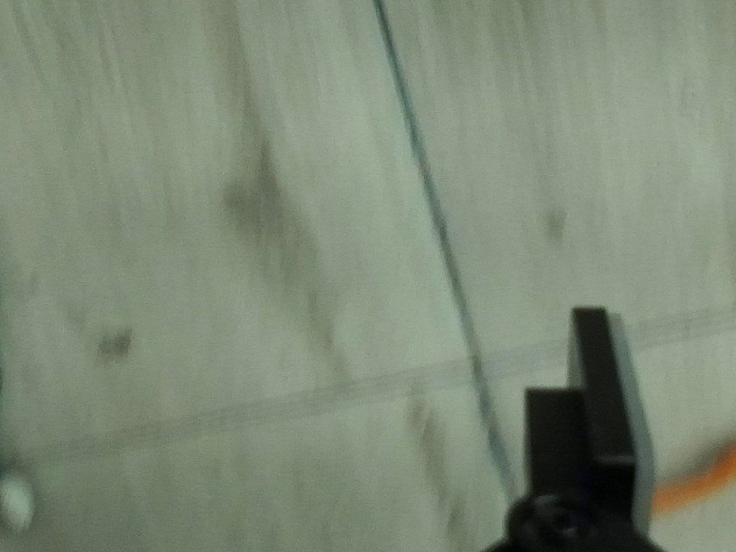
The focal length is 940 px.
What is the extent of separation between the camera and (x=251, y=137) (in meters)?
0.34

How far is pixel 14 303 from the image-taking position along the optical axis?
1.189 feet

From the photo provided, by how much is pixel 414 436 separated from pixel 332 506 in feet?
0.14

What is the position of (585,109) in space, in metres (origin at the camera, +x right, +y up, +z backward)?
(0.073, 0.056, -0.316)

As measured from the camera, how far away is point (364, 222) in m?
0.34

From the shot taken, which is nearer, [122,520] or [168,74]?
[168,74]

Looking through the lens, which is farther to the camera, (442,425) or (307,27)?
(442,425)

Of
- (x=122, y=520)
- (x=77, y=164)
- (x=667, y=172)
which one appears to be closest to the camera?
(x=667, y=172)

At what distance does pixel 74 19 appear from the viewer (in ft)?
1.10

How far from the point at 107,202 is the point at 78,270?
28 millimetres

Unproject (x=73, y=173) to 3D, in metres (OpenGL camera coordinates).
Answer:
(-0.100, 0.034, -0.347)

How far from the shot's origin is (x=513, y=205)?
328mm

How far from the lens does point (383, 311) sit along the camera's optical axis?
0.34 metres

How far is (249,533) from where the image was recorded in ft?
1.23

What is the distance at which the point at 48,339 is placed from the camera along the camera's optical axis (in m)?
0.36

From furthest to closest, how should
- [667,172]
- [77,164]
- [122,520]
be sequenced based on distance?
[122,520]
[77,164]
[667,172]

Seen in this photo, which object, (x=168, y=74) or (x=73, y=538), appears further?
(x=73, y=538)

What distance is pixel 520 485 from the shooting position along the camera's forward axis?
0.35m

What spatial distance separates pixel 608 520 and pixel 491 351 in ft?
0.79

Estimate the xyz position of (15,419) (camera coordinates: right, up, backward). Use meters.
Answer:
(-0.131, -0.055, -0.374)

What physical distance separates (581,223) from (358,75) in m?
0.09

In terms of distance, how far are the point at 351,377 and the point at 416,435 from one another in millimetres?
33

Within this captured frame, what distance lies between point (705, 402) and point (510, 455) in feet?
0.25
